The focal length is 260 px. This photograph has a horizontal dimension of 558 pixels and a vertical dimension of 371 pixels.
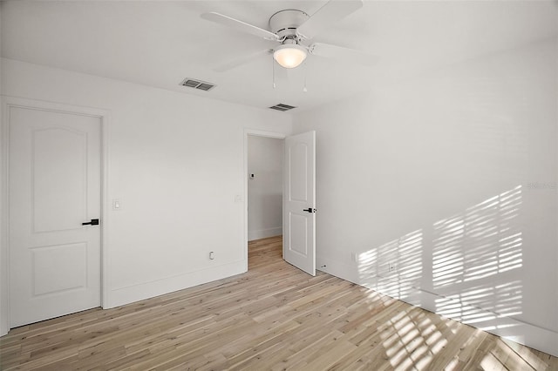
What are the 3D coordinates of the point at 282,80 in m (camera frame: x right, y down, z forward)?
(0.05, -1.21, 2.97)

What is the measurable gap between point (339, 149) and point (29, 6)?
3.31m

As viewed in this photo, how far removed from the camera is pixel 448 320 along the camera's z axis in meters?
2.60

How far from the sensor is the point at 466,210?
8.31 feet

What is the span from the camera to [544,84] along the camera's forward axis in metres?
2.12

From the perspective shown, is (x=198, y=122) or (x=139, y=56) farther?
(x=198, y=122)

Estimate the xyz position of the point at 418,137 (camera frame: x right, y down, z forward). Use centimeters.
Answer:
(157, -54, 289)

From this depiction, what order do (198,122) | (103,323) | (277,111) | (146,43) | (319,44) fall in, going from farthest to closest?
(277,111) > (198,122) > (103,323) > (146,43) > (319,44)

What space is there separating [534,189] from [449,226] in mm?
735

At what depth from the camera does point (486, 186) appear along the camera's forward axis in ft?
7.91

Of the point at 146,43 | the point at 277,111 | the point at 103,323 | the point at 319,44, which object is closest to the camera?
the point at 319,44

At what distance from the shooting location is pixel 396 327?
249 centimetres

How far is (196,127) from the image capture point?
3.48 metres

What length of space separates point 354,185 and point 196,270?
2.44 metres

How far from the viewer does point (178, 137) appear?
333cm

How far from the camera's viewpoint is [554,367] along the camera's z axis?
6.33 ft

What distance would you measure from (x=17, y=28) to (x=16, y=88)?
2.46ft

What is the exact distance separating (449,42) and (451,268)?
2129 mm

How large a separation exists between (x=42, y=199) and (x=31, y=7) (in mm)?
1753

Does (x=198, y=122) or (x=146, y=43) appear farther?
(x=198, y=122)

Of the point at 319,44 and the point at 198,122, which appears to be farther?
the point at 198,122

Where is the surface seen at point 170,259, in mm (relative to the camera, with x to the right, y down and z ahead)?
(-1382, 949, 3291)

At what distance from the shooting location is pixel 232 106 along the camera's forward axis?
3.79 metres
